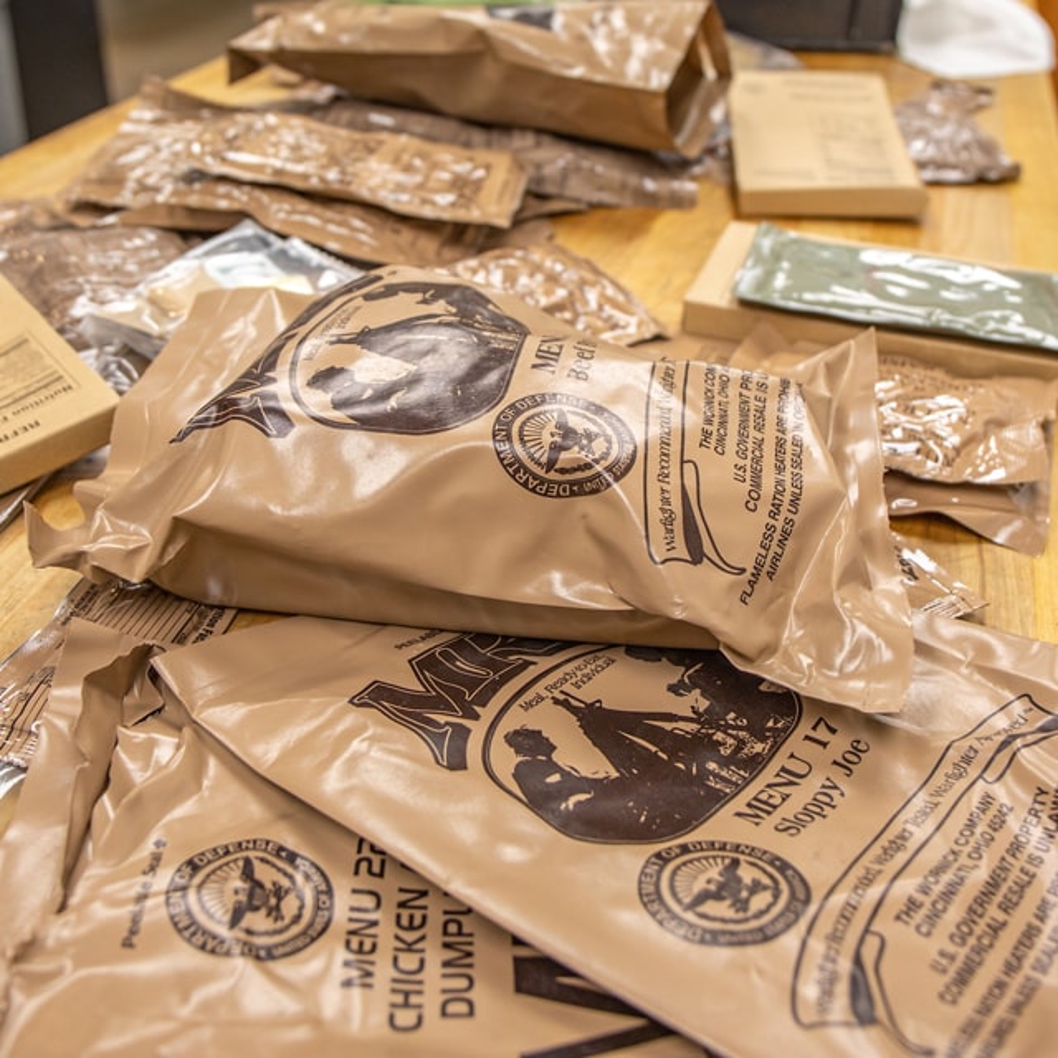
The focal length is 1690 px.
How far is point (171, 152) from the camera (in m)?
1.017
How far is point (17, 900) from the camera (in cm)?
61.3
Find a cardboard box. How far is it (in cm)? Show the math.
Position in the image: (819, 146)
Edge pixels: (729, 111), (924, 187)
Size in the image = √((924 − 729)² + (187 − 111)²) = 209 px
Physical size ≈ 13.5 cm
Distance = focal length × physical size / size in the image = 1690 × 13.5 / 209 = 109.2 cm
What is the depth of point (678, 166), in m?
1.110
